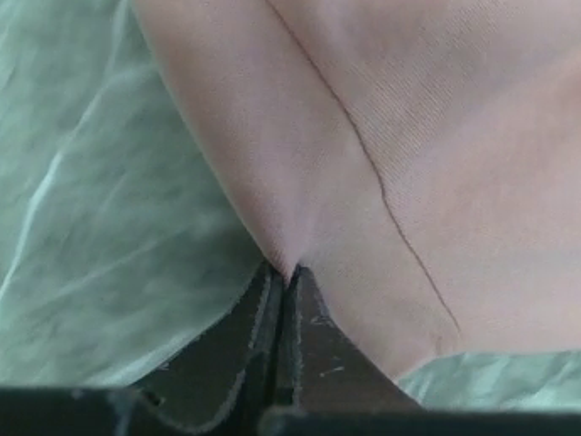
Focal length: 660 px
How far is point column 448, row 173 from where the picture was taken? 7.5 inches.
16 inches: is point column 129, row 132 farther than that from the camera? No.
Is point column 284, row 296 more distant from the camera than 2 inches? Yes.
